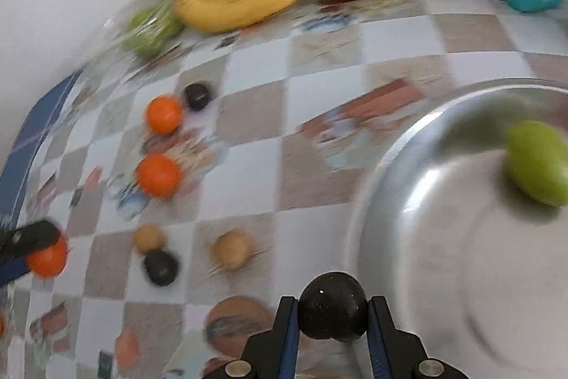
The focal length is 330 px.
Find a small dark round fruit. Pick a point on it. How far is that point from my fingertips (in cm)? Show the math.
Where the fingertips would meet: pixel (332, 312), depth ≈ 12.9 cm
Small dark round fruit: pixel (332, 304), depth ≈ 11.0 cm
Forward = object depth - fingertip depth = 11.0 - 12.9 = -1.9 cm
Right of the fingertips ≈ 0.0 cm
Down from the fingertips ≈ -0.8 cm
Total distance = sqrt(forward^2 + right^2 + down^2) = sqrt((-1.9)^2 + 0.0^2 + (-0.8)^2) = 2.1 cm
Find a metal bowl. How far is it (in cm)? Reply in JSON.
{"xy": [512, 288], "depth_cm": 16.0}
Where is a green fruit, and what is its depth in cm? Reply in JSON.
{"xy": [541, 168], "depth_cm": 15.1}
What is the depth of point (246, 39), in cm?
30.5
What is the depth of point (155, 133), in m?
0.29
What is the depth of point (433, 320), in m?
0.17
